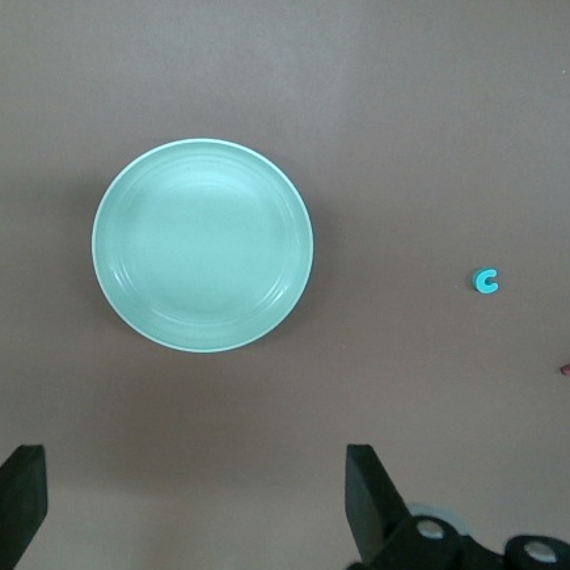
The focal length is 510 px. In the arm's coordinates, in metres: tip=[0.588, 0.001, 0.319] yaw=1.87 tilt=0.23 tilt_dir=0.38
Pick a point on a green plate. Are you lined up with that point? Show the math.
Green plate: pixel (203, 232)
Going straight down, the gripper lands at: (210, 225)
Error right in the picture: about -0.006 m
Error up in the picture: about -0.007 m
Picture right, in the arm's axes = (cos(yaw), sin(yaw)) = (cos(1.87), sin(1.87)) = (-0.295, 0.956)
Picture up, in the arm's axes = (-sin(yaw), cos(yaw)) = (-0.956, -0.295)
Move = error right * picture right + error up * picture up = -0.006 * (-0.295, 0.956) + (-0.007) * (-0.956, -0.295) = (0.008, -0.004) m
Goal = tip + move = (0.588, 0.001) + (0.008, -0.004) = (0.596, -0.003) m
Length of the move = sqrt(0.008^2 + (-0.004)^2) = 0.009 m
Lined up (within 0.02 m)? 0.009 < 0.02, so yes
